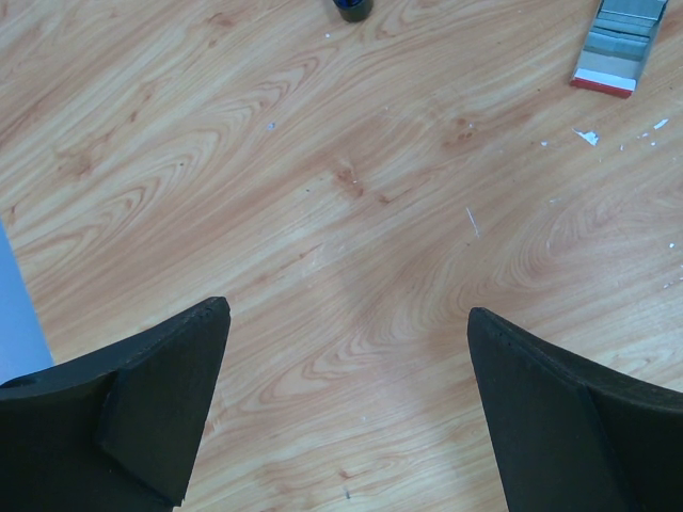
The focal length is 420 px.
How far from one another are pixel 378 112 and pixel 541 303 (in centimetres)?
18.0

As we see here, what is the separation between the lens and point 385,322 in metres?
0.307

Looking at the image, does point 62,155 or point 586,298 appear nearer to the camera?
point 586,298

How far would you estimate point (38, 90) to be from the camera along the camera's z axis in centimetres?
39.8

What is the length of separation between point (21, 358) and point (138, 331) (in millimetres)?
137

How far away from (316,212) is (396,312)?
0.097 meters

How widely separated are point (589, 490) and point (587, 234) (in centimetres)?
24.0

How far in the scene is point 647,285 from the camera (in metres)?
0.265

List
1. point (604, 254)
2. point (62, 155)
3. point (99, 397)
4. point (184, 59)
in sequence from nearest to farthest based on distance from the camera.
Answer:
point (99, 397), point (604, 254), point (184, 59), point (62, 155)

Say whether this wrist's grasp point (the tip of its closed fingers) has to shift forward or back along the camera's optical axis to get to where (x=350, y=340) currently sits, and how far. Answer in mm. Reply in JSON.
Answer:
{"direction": "forward", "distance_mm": 164}

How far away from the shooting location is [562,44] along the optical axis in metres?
0.283

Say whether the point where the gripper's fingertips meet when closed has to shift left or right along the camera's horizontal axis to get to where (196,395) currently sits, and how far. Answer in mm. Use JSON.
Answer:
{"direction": "left", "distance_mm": 43}

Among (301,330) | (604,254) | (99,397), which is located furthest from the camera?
(301,330)

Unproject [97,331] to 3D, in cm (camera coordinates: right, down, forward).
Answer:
(-22.5, 6.4, 37.1)

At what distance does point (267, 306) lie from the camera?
33.1 centimetres

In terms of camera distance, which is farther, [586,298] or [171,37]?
[171,37]

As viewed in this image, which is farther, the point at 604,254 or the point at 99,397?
the point at 604,254

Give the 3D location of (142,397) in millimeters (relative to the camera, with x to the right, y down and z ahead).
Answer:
(-45, 30, 90)

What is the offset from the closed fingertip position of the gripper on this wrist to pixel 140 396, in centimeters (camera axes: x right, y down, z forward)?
(-4.4, 1.1, -6.0)

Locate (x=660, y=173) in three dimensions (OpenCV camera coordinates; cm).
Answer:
(20.1, -5.6, 26.5)

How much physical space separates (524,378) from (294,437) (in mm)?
261

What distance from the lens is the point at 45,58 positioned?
398 millimetres

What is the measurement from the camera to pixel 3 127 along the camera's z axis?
1.340ft

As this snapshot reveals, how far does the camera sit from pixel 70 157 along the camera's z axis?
0.386 meters

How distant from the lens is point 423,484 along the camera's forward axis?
0.970ft

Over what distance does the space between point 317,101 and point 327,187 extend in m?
0.068

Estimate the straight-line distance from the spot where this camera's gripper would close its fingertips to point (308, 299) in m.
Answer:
0.176
